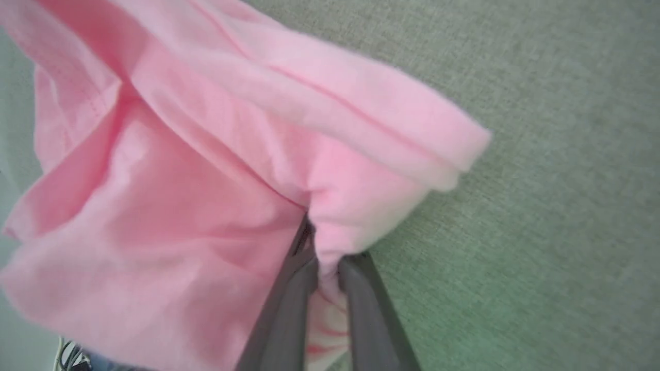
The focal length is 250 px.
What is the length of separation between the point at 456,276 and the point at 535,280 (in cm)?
2.9

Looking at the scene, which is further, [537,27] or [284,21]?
[284,21]

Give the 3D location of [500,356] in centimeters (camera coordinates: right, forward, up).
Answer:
(6.8, 9.6, -6.8)

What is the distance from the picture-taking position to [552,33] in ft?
0.309

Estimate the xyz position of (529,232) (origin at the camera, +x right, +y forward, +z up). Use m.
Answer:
(0.076, 0.094, -0.018)

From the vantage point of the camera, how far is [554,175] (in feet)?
0.302

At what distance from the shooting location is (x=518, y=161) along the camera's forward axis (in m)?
0.095

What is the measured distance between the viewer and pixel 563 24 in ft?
0.307

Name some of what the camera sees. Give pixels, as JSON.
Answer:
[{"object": "garment", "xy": [180, 206]}]

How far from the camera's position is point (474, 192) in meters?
0.099

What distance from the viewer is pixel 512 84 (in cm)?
9.7

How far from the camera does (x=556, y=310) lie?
3.59 inches

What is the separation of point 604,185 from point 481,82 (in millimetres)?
58

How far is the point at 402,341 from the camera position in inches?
2.09

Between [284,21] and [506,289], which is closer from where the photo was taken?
[506,289]

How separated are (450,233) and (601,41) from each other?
94mm

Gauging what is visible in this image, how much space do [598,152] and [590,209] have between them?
0.021 meters
